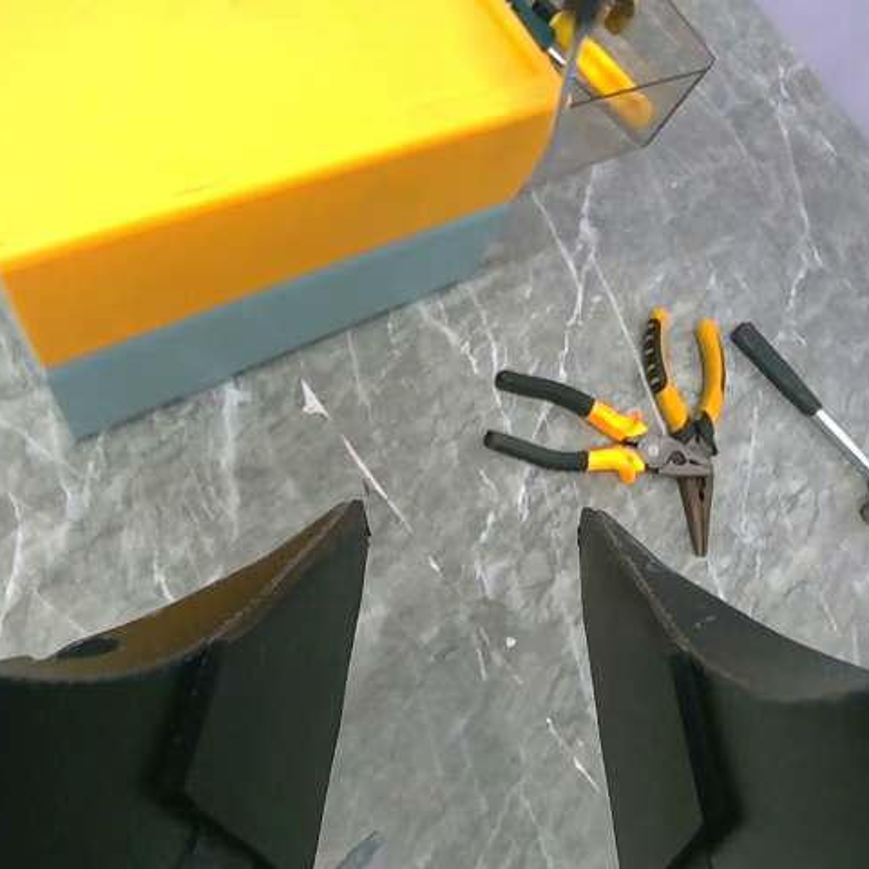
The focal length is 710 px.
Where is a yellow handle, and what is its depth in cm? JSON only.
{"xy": [621, 460], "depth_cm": 41.0}
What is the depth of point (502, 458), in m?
0.401
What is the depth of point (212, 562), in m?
0.326
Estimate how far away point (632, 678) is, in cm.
9.5
